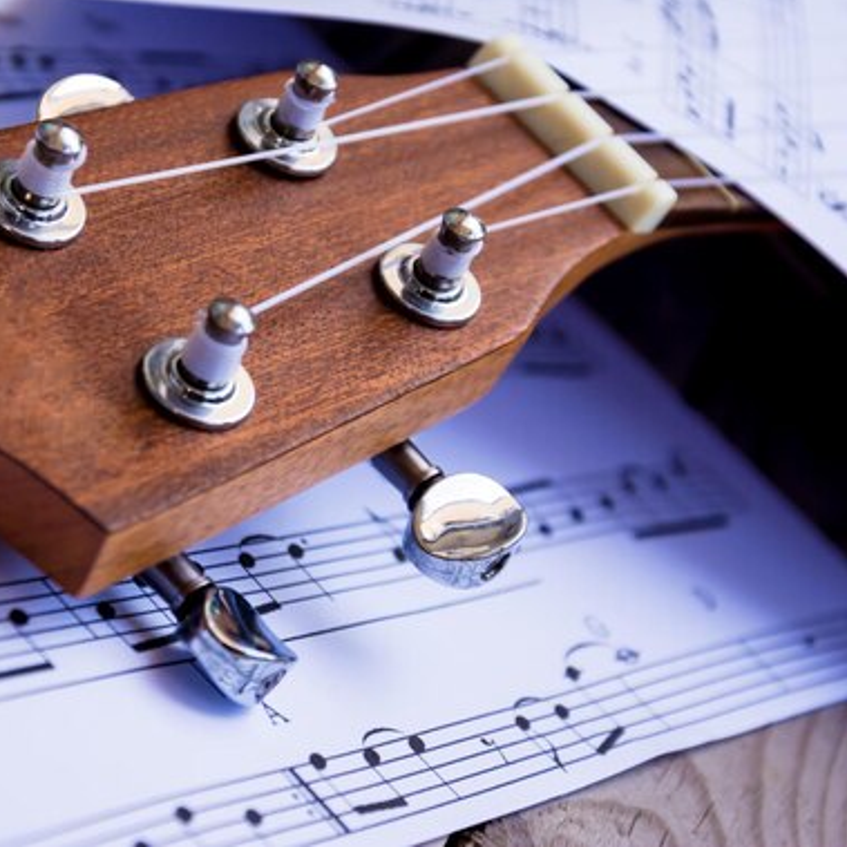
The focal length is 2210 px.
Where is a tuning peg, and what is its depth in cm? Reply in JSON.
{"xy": [452, 519], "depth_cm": 27.6}
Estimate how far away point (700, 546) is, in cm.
34.2
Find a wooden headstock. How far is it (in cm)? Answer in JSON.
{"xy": [135, 276], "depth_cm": 27.4}
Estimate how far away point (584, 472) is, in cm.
34.0
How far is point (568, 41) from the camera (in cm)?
34.4
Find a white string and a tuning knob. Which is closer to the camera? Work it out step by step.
White string: at (338, 139), depth ≈ 30.5 cm
Tuning knob: at (222, 631), depth ≈ 25.8 cm
Compare the depths: 25.8 < 30.5
Answer: tuning knob
